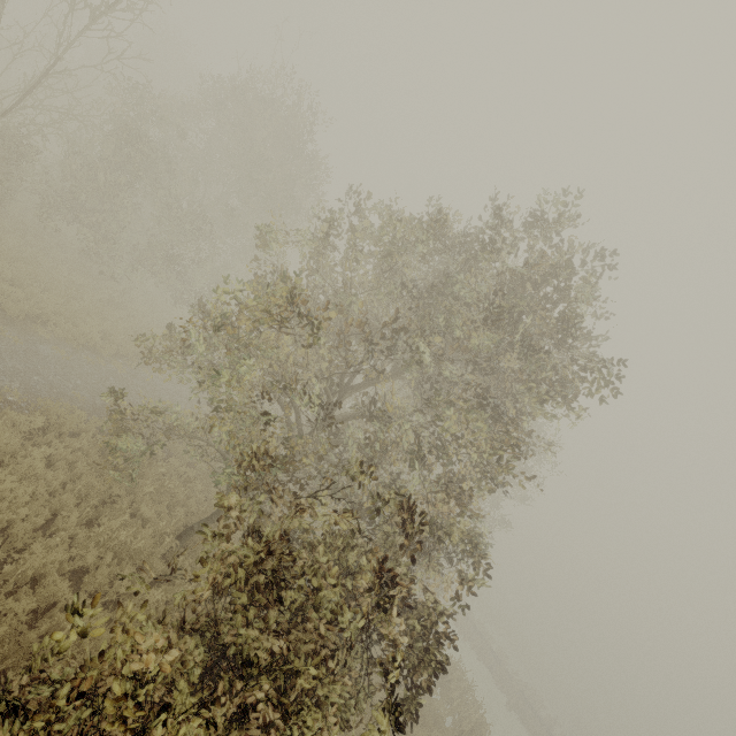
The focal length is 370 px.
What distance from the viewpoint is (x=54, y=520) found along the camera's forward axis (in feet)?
26.0

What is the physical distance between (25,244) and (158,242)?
5.24m

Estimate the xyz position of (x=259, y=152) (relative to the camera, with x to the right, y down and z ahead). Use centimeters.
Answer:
(-521, -1035, 1766)

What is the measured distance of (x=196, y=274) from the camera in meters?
20.2

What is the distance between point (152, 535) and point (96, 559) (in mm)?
2228

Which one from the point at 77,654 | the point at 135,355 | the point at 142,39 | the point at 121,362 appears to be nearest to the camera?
the point at 77,654

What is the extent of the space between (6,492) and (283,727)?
7.01m

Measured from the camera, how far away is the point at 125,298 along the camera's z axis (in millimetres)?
20172

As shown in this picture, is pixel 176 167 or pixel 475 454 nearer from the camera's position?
pixel 475 454

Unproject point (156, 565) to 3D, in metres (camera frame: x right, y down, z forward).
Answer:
(-5.13, 4.80, 8.95)

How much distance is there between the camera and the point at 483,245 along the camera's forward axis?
7.03 metres

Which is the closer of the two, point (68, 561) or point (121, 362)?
point (68, 561)

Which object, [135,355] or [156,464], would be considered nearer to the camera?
[156,464]

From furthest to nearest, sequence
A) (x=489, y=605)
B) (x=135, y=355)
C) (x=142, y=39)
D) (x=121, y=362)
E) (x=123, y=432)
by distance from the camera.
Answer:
1. (x=489, y=605)
2. (x=142, y=39)
3. (x=135, y=355)
4. (x=121, y=362)
5. (x=123, y=432)

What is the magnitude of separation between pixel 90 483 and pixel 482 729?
20608 millimetres

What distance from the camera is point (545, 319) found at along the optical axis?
7305mm

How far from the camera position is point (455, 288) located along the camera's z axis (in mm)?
6727

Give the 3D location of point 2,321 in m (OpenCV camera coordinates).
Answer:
(-10.77, -1.37, 10.85)

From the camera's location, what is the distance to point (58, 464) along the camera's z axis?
8.80 metres

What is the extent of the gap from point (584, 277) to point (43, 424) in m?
12.8

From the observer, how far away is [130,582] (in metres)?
7.82
